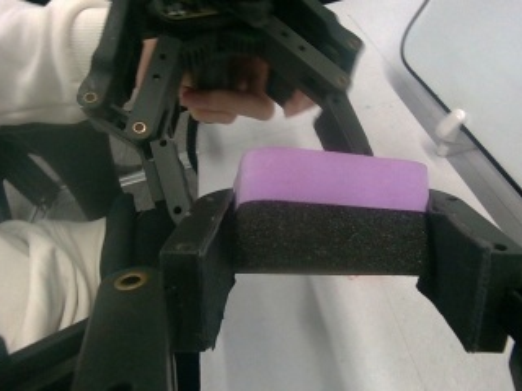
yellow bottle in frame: no
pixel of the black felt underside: 328,238
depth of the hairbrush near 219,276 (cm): not in the image
